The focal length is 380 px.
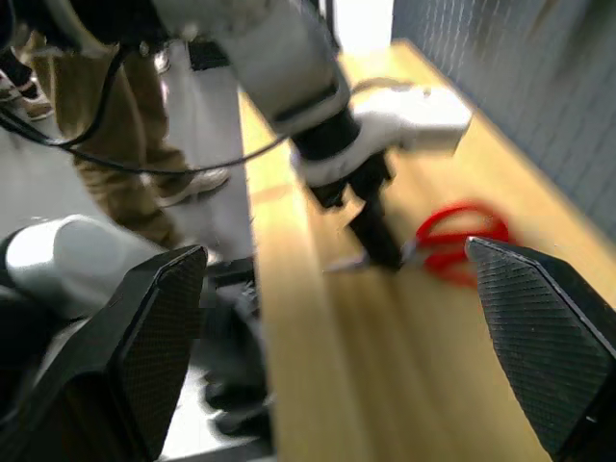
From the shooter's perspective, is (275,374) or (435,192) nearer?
(275,374)

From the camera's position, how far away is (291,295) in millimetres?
301

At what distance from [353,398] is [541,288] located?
0.196m

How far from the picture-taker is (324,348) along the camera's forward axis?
0.267 m

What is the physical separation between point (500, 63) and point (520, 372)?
42.7 centimetres

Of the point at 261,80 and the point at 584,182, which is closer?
the point at 261,80

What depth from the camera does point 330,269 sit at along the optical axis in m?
0.316

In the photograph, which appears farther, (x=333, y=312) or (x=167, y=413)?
(x=333, y=312)

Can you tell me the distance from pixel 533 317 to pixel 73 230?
34.1 cm

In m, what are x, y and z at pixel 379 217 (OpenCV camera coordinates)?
(0.056, -0.008, 0.285)

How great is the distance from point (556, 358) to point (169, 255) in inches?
3.21

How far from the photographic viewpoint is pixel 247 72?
0.213 metres

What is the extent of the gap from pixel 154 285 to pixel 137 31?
7.30 inches

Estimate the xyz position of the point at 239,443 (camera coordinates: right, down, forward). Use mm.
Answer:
(-138, 455, 792)

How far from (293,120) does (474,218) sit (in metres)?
0.206

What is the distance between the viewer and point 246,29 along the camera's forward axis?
0.201 metres

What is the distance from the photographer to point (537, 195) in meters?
0.362

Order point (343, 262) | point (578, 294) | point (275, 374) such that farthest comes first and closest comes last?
point (343, 262) > point (275, 374) > point (578, 294)

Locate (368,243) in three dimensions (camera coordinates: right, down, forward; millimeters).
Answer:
(49, 12, 293)

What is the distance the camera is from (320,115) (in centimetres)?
23.0

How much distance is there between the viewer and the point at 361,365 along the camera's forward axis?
257mm

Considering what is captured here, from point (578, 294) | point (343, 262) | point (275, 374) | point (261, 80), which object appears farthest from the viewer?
point (343, 262)

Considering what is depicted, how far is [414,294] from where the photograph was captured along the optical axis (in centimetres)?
29.3
